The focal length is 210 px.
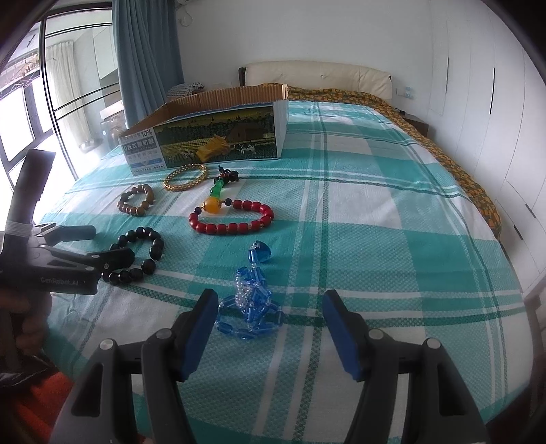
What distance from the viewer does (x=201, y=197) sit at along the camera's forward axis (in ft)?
0.78

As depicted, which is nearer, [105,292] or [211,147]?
[105,292]

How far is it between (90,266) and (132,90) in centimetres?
202.4

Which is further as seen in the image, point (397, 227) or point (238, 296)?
point (397, 227)

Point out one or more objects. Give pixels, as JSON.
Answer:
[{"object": "orange patterned cover", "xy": [445, 160]}, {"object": "blue bead necklace", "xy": [252, 307]}, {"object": "red bracelet", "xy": [232, 227]}, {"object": "curtain", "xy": [147, 68]}]

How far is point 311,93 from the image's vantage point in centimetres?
175.6

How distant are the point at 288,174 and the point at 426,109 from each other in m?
2.99

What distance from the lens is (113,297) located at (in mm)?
144

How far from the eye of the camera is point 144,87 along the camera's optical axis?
4.230 ft

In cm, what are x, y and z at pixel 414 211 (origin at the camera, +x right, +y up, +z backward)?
(16.0, 2.7, -19.0)

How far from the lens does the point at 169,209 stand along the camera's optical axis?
22.8 cm

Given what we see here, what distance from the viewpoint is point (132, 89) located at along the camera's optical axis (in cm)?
121.6

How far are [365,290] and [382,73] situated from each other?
8.668 ft

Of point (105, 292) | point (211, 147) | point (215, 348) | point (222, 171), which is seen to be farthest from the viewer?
point (211, 147)

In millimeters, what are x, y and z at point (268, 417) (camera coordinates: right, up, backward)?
(-1, -100, -84)

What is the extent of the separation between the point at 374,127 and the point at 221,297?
491 mm

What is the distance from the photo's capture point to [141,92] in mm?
1284

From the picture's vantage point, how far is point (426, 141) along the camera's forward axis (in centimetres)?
110.6
